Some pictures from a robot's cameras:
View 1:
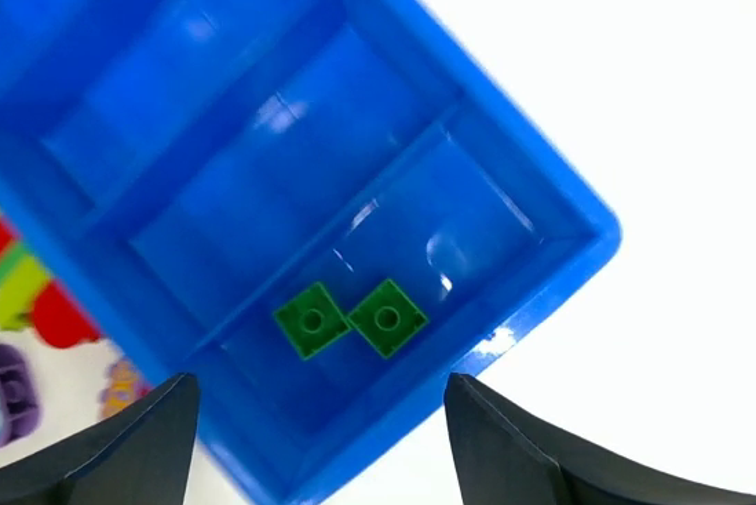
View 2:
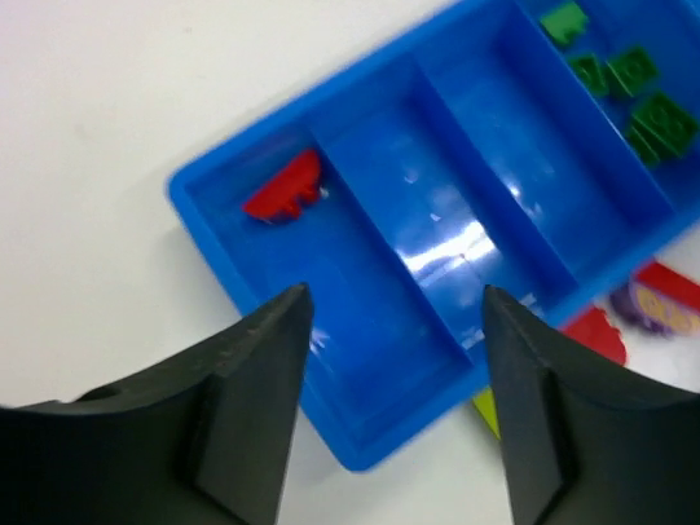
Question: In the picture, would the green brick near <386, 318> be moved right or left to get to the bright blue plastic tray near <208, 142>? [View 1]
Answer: Left

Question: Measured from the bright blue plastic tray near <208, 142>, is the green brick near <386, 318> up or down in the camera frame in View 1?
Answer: Down

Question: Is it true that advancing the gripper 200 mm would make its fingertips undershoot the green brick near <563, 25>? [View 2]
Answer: Yes

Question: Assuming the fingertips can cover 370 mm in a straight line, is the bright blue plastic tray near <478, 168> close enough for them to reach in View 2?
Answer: Yes

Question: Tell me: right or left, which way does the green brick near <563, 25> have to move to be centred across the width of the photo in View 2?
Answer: Left

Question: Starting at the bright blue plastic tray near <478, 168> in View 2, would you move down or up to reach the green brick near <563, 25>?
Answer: Up

